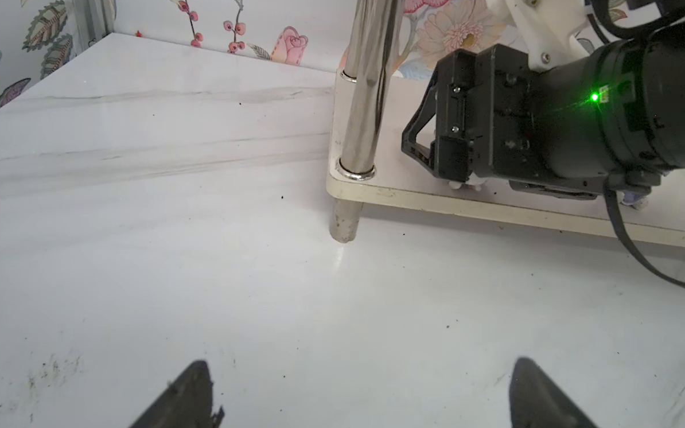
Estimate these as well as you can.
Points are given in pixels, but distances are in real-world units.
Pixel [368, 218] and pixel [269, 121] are 6.9 in apart.
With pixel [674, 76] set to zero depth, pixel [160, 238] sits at 6.6 in.
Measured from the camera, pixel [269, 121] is 17.4 in away.
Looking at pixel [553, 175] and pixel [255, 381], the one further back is pixel [255, 381].
